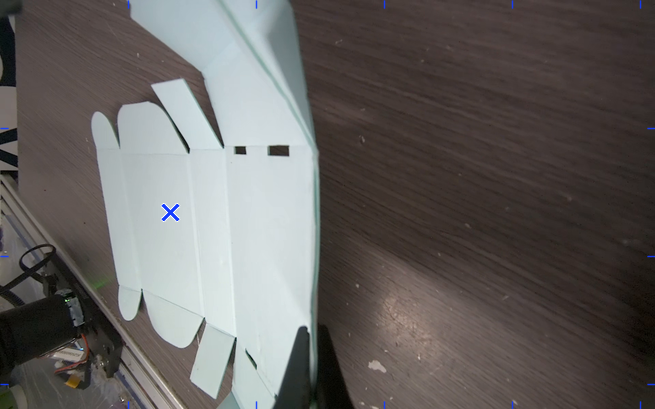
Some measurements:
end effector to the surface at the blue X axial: 4 inches.
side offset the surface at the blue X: Left by 5 inches.
